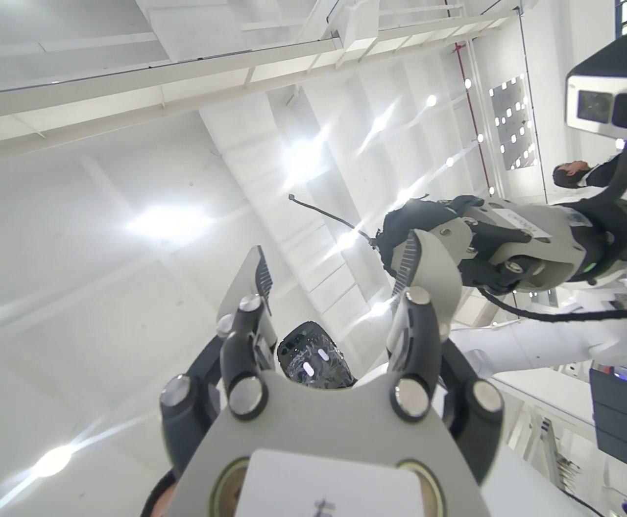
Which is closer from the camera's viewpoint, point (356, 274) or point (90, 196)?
point (90, 196)

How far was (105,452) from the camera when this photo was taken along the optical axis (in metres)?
3.548

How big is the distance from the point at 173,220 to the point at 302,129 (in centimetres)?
381.6

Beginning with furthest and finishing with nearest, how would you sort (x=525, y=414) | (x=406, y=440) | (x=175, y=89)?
1. (x=525, y=414)
2. (x=175, y=89)
3. (x=406, y=440)

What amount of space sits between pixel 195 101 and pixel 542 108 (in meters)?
9.278

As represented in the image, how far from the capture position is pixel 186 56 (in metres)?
3.723

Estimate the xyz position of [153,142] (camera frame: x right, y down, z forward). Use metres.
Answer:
(-3.486, -1.938, 4.244)

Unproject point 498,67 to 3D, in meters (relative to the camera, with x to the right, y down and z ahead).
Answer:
(5.528, -5.797, 7.269)

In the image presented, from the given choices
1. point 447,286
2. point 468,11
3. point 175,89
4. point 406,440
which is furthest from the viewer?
point 468,11

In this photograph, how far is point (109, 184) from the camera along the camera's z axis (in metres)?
3.922

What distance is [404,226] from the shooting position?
0.429 feet

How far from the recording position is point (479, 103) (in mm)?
7827

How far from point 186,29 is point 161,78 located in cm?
112.9

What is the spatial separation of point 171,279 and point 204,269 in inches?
23.68

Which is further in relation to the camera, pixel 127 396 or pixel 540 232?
pixel 127 396

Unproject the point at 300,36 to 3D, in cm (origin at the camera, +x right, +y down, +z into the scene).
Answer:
(-77.8, -494.1, 525.0)

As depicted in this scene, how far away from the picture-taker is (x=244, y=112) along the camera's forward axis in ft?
15.648

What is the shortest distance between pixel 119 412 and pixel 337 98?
827.2 cm

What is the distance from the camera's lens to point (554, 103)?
20.395 feet

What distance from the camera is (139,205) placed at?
4197 millimetres

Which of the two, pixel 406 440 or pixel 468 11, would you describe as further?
pixel 468 11

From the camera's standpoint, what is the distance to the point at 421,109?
705.8 cm

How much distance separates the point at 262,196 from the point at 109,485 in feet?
18.190
